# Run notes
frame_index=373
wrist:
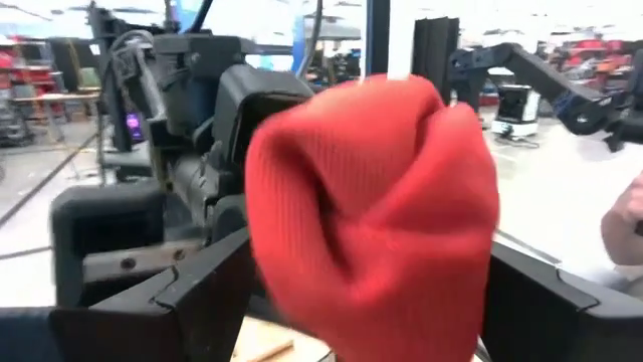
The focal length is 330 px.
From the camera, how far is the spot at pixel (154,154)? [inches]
Around 10.1 in.

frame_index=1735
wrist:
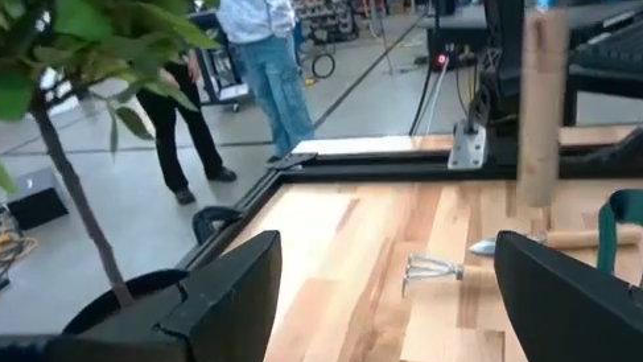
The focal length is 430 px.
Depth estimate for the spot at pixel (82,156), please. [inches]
I'd say 161.7 in.

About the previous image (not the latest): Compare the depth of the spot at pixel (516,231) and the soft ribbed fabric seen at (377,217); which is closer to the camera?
Going with the soft ribbed fabric seen at (377,217).

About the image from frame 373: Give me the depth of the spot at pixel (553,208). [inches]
The depth is 105.1 in.

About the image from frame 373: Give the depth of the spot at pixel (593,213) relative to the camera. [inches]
Depth: 101.7 in.

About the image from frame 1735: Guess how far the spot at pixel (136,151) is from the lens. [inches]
156.6 in from the camera.

